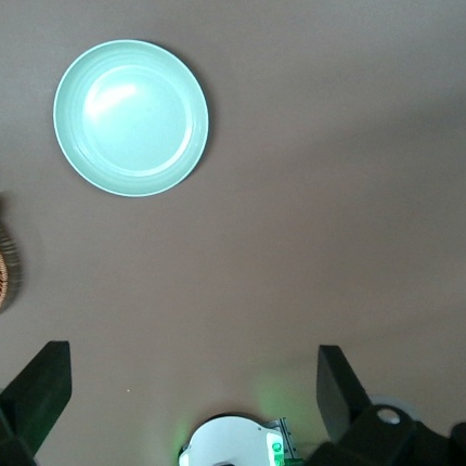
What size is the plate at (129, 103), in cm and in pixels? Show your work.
Physical size ≈ 19.8 cm
Edge pixels: (130, 40), (130, 195)
Size in pixels = 195 - 40 = 155 px
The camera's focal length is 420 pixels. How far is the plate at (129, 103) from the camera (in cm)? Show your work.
Distance from the camera = focal length * physical size / size in pixels = 420 * 19.8 / 155 = 53.7 cm
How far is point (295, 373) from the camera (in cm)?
69.9
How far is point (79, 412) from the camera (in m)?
0.717
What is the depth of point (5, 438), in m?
0.089
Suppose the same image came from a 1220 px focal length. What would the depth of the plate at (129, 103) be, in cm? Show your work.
Distance from the camera = focal length * physical size / size in pixels = 1220 * 19.8 / 155 = 155.8 cm
